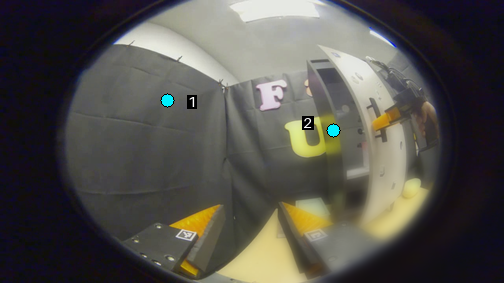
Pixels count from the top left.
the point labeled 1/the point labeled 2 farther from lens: the point labeled 1
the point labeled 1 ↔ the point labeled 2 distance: 103 centimetres
